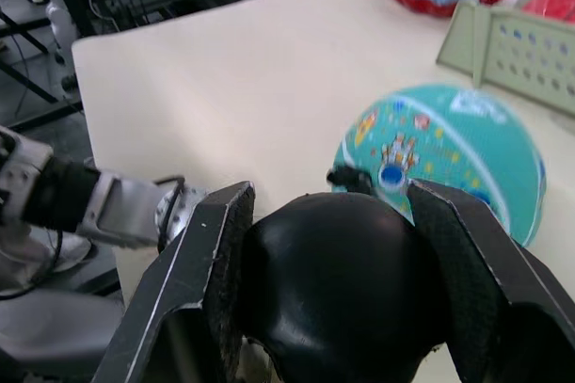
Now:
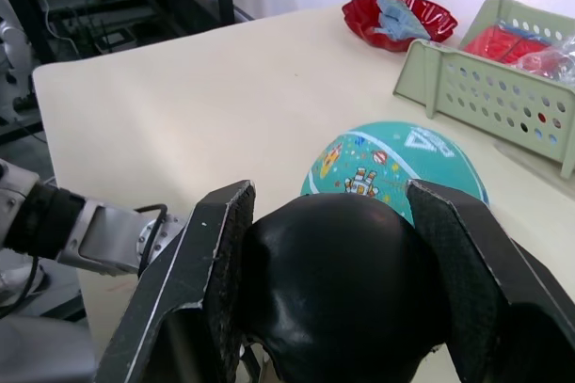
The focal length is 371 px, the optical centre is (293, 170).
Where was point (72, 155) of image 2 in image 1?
[108, 126]
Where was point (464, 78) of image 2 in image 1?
[518, 42]
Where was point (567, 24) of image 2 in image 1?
out of view
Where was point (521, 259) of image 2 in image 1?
on the gripper
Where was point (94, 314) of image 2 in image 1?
[125, 281]
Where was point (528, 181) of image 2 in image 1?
out of view
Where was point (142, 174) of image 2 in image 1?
[174, 145]
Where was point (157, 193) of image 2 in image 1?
[188, 164]
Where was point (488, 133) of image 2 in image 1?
[543, 103]
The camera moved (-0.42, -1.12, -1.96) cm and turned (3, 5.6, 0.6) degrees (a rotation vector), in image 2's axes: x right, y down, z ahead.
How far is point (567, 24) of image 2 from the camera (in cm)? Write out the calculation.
Match in image 1: out of view, so can't triangulate
Depth by eye ≈ 59.1 cm
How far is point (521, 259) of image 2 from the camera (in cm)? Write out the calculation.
Match in image 1: it moves with the camera, so can't triangulate
Depth by eye ≈ 6.0 cm
